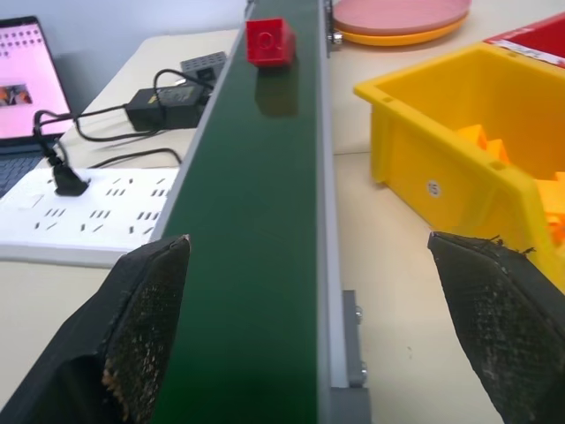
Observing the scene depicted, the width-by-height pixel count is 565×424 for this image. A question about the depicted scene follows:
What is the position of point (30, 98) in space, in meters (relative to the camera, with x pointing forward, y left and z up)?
(0.743, 0.545, 0.249)

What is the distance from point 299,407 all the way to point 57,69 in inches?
33.14

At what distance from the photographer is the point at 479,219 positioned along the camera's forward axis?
0.193 meters

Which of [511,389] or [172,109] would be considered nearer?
[511,389]

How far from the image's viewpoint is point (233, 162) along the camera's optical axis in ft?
0.718

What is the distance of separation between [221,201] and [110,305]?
132mm

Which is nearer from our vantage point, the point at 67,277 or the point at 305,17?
the point at 67,277

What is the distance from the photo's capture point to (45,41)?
26.75 inches

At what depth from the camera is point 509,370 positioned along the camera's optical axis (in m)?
0.069

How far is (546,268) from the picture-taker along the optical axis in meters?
0.164

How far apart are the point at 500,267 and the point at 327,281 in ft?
0.275

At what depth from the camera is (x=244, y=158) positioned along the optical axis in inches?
8.68

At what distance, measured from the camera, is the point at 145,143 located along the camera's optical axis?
401 mm

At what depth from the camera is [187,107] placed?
1.281ft

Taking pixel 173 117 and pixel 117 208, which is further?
pixel 173 117

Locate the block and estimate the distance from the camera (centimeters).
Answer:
(269, 41), 28.4 centimeters

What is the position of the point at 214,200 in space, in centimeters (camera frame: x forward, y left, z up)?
(19.4, 3.7, 0.7)

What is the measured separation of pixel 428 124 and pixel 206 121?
0.511ft
